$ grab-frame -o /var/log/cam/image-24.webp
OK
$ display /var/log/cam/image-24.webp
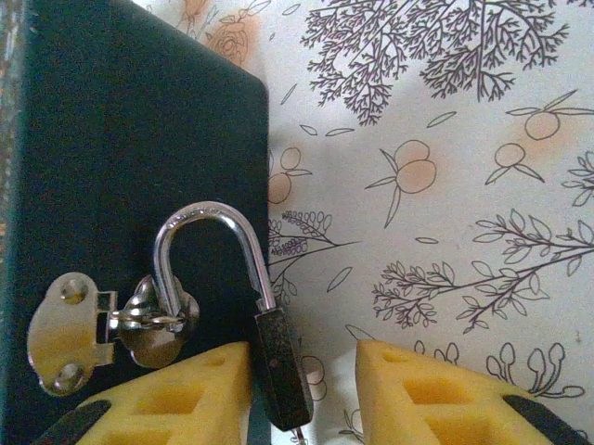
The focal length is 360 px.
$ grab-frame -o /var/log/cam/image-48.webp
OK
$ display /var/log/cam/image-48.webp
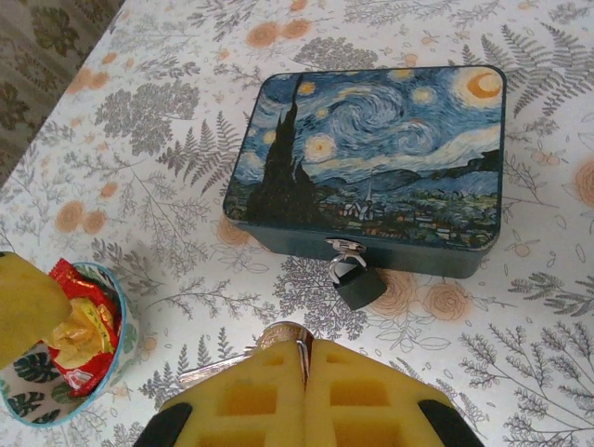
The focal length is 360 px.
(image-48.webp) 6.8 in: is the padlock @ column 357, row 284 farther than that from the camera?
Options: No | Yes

Yes

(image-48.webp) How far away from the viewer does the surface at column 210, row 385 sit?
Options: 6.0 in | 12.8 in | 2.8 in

2.8 in

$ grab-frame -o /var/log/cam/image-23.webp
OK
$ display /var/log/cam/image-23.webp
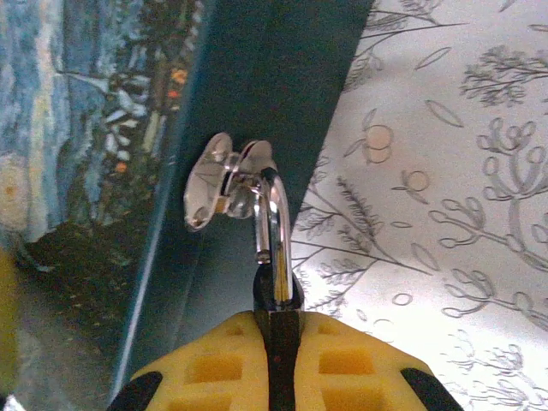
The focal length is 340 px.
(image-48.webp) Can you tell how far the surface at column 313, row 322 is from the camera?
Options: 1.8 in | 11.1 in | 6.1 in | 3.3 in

11.1 in

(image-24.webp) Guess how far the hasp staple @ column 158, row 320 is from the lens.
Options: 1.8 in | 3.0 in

3.0 in

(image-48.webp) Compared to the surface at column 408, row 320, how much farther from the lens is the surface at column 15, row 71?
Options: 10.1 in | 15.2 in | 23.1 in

10.1 in

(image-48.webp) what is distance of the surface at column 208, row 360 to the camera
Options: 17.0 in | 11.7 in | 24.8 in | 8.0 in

11.7 in

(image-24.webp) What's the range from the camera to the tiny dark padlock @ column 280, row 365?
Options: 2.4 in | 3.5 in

3.5 in

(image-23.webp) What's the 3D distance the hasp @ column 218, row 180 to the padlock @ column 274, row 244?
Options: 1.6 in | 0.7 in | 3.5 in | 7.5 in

0.7 in

